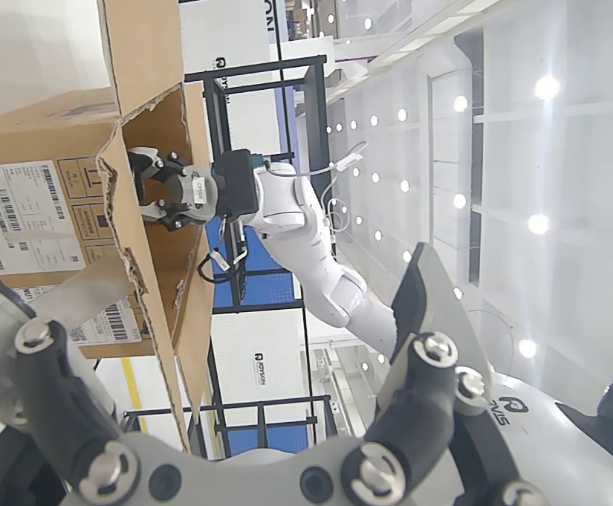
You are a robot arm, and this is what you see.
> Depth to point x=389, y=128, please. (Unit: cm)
644.0 centimetres
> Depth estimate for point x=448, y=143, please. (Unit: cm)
551.0 centimetres
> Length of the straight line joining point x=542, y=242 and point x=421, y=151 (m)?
2.168 metres
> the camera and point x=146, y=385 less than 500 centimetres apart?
yep
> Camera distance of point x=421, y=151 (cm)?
588.1 centimetres
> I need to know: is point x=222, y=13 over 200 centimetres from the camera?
yep
